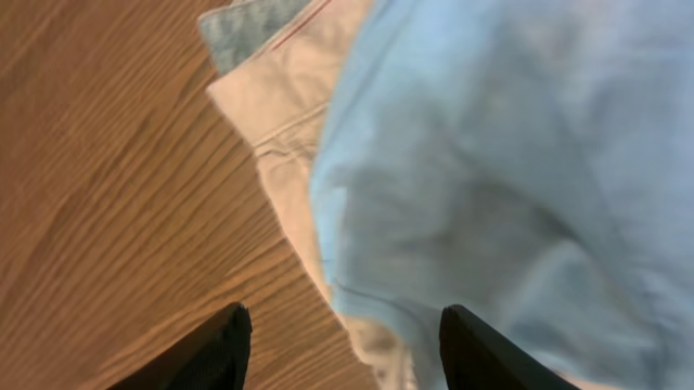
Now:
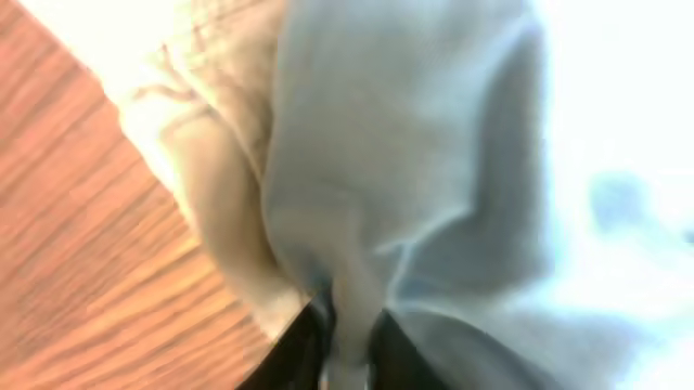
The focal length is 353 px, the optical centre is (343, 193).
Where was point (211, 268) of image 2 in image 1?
[296, 249]
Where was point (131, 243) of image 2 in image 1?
[256, 232]
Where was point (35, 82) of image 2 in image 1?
[223, 150]
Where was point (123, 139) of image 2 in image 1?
[257, 177]
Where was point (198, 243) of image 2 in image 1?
[290, 234]
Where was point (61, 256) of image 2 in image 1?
[222, 238]
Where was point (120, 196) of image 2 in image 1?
[253, 206]
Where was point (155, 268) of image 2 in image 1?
[267, 248]
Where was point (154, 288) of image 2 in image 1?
[265, 260]
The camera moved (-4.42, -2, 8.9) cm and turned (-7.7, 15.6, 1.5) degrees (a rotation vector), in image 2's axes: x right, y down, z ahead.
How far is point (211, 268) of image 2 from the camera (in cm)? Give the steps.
Same point in image 1: (296, 249)
Lens distortion: small
Corrected for the turn = (296, 249) rotated by (7.7, -15.6, -1.5) degrees = (194, 206)
Disparity in y = 206 - 268 = -62 px
Pixels from centre = 206 - 193 = 13 px
Depth = (focal length · move down - pixels from centre · move ahead) / disparity = (353 · (-2) - 13 · 8.9) / (-62) = (-706 - 115.7) / (-62) = -821.7 / (-62) = 13.3 cm
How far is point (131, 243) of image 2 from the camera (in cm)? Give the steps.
Same point in image 1: (256, 232)
Lens distortion: small
Corrected for the turn = (256, 232) rotated by (7.7, -15.6, -1.5) degrees = (145, 190)
Disparity in y = 190 - 243 = -53 px
Pixels from centre = 190 - 193 = -3 px
Depth = (focal length · move down - pixels from centre · move ahead) / disparity = (353 · (-2) - (-3) · 8.9) / (-53) = (-706 - (-26.7)) / (-53) = -679.3 / (-53) = 12.8 cm
